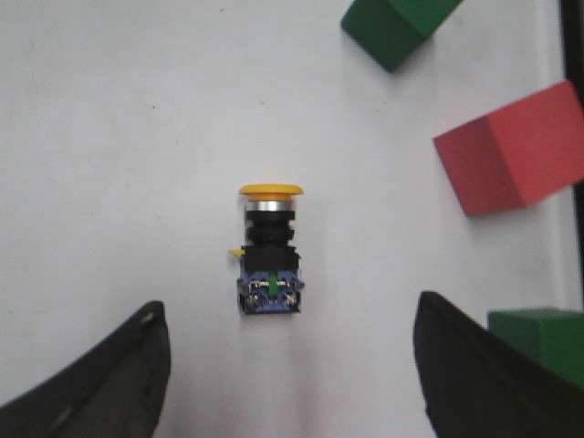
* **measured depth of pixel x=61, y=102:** 27 cm.
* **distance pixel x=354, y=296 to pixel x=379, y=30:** 17 cm.
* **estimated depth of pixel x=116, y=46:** 28 cm.
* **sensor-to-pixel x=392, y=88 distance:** 31 cm.
